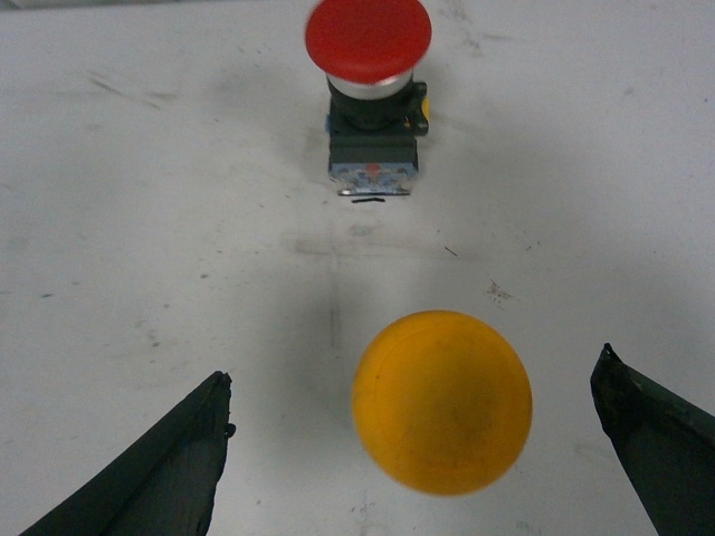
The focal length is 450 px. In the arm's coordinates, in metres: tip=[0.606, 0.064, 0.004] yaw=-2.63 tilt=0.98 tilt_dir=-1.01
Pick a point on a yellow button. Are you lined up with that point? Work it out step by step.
Yellow button: at (441, 403)
Going straight down, the gripper lands at: (393, 373)
Error right in the picture: about 0.009 m
Error up in the picture: about -0.008 m
Picture right, in the arm's axes = (cos(yaw), sin(yaw)) = (cos(-2.63), sin(-2.63)) = (-0.872, -0.490)
Picture up, in the arm's axes = (-sin(yaw), cos(yaw)) = (0.490, -0.872)
Move = error right * picture right + error up * picture up = 0.009 * (-0.872, -0.490) + (-0.008) * (0.490, -0.872) = (-0.012, 0.003) m
New position = tip + move = (0.606, 0.064) + (-0.012, 0.003) = (0.594, 0.067) m
Distance to move = sqrt((-0.012)^2 + 0.003^2) = 0.012 m
Lined up (within 0.02 m)? 0.012 < 0.02, so yes
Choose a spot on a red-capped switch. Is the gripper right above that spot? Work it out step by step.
Red-capped switch: at (369, 38)
Going straight down, the gripper lands at: (393, 373)
Error right in the picture: about -0.005 m
Error up in the picture: about 0.097 m
Picture right, in the arm's axes = (cos(yaw), sin(yaw)) = (cos(-2.63), sin(-2.63)) = (-0.872, -0.490)
Picture up, in the arm's axes = (-sin(yaw), cos(yaw)) = (0.490, -0.872)
Move = error right * picture right + error up * picture up = -0.005 * (-0.872, -0.490) + 0.097 * (0.490, -0.872) = (0.052, -0.082) m
New position = tip + move = (0.606, 0.064) + (0.052, -0.082) = (0.658, -0.018) m
Distance to move = sqrt(0.052^2 + (-0.082)^2) = 0.097 m
Lined up (within 0.02 m)? 0.097 >= 0.02, so no
